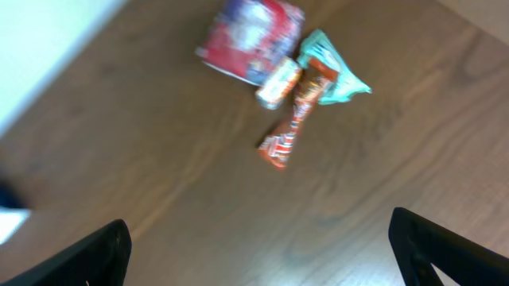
Are my finger tips less than 230 millimetres off from the packet at column 320, row 75?

nope

